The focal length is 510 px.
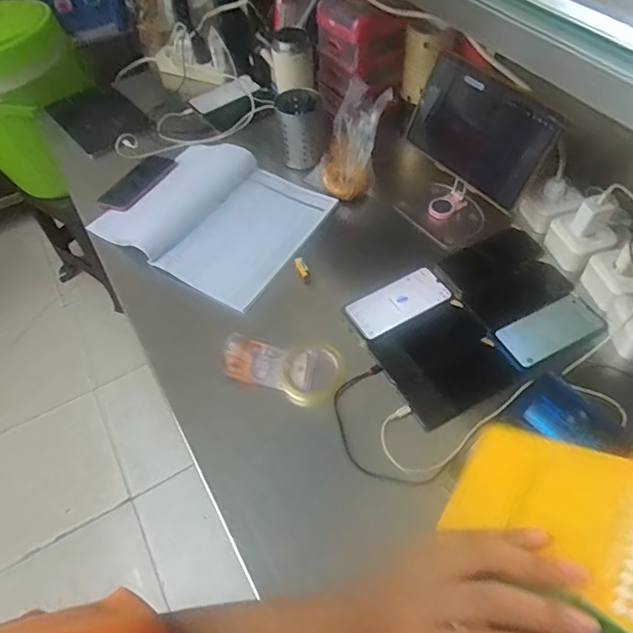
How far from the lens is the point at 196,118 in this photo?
1.145m

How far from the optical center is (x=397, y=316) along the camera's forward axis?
785mm

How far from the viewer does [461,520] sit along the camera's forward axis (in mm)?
316

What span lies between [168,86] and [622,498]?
1.279 metres

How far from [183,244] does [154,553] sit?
2.566 ft

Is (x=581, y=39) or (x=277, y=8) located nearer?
(x=581, y=39)

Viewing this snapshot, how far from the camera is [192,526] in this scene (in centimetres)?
124.3

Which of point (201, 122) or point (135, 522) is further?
point (135, 522)

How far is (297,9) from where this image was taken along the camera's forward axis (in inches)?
39.49

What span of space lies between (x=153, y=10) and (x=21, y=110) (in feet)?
2.557

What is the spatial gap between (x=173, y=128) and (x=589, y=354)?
94.3 cm

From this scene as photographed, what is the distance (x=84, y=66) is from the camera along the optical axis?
1.349 metres

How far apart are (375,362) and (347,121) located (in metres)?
0.460

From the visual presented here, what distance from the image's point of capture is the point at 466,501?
32.4cm

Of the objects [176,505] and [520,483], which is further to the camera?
[176,505]

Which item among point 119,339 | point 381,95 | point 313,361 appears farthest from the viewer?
point 119,339

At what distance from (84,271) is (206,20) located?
3.363 ft

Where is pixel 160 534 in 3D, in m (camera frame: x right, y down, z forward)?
(-0.379, 0.528, 1.255)

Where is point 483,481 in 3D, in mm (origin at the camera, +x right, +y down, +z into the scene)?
(106, 105, 328)

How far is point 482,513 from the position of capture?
31.3cm

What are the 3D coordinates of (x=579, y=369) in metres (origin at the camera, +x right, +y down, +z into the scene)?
(0.386, 0.078, 0.750)

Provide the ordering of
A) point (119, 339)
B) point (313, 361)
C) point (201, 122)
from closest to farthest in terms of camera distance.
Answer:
point (313, 361)
point (201, 122)
point (119, 339)

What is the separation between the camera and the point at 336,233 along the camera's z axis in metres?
1.003
